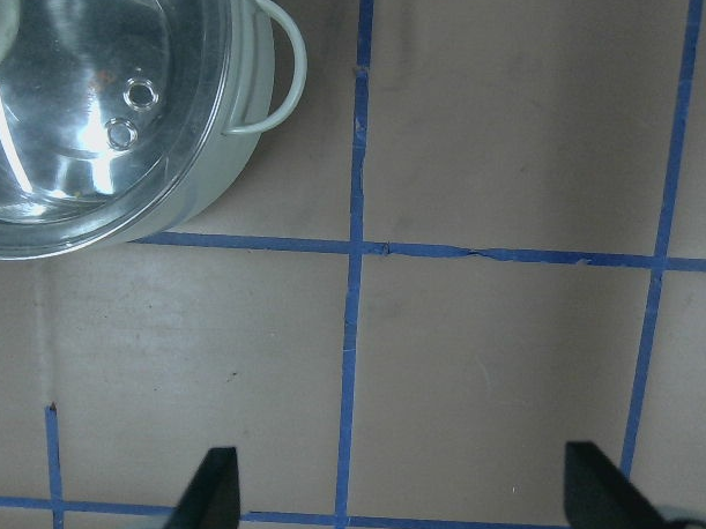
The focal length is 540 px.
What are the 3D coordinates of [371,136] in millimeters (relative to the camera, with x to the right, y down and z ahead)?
(14, -95, 400)

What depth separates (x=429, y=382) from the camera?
43.5 centimetres

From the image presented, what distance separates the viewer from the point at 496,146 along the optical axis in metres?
0.400

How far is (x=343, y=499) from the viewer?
1.490ft

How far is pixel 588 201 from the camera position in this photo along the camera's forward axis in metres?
0.407

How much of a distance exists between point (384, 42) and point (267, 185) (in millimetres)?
135

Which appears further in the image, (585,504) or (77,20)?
(77,20)

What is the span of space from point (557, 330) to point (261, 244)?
24.4cm

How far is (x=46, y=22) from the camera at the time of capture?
349 millimetres

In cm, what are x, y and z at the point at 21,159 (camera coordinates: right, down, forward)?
(-21.8, -6.9, 35.3)

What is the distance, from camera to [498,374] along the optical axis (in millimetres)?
433

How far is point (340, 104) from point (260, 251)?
0.415ft

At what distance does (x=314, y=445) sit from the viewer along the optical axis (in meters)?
0.446

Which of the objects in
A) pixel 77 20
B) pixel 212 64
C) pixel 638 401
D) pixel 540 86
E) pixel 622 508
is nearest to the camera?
pixel 622 508

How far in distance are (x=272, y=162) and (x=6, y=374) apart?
280mm

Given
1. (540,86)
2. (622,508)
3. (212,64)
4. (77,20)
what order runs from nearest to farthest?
(622,508) < (212,64) < (77,20) < (540,86)

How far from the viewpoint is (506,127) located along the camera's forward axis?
0.398m

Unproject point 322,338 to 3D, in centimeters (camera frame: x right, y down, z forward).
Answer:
(-2.4, 6.0, 42.9)

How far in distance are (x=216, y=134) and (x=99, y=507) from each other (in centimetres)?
35.8

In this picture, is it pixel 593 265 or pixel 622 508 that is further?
pixel 593 265

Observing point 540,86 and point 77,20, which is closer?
point 77,20

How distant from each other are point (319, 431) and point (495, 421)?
145mm

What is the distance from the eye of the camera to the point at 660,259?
414mm
